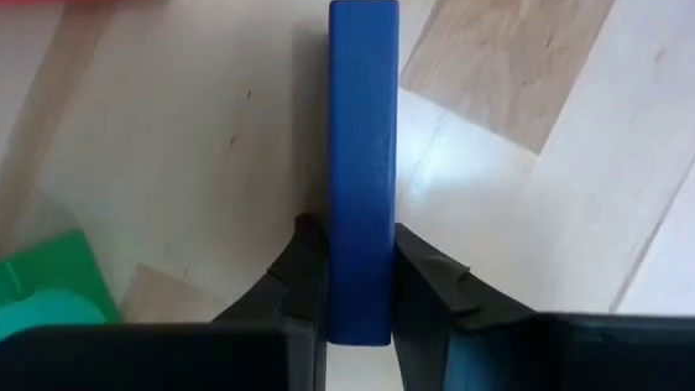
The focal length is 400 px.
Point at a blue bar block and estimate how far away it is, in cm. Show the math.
Pixel: (362, 19)
Edge pixels: (364, 0), (364, 344)
Apparent size = 344 - 0 = 344 px
Actual size ≈ 7.4 cm
Distance from the camera = focal length × actual size / apparent size = 400 × 7.4 / 344 = 8.6 cm
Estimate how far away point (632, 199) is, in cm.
11.6
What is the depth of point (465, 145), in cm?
11.0
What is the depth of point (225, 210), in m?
0.107
